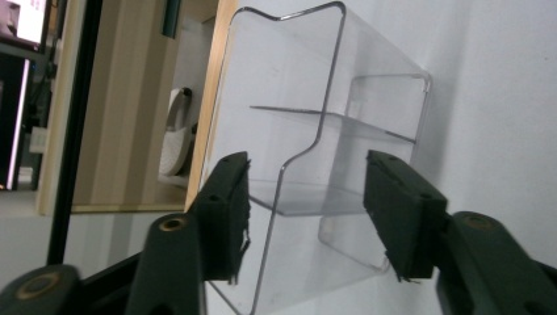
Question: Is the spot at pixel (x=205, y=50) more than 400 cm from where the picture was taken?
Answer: no

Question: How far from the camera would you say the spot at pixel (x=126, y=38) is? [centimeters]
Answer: around 123.7 cm

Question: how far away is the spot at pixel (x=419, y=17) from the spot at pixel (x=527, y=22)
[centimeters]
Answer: around 5.6 cm

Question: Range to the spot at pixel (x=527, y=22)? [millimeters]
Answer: around 136 mm

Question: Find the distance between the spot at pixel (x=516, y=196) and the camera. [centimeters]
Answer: around 13.1 cm

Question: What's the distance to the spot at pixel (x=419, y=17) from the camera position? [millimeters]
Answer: around 176 mm

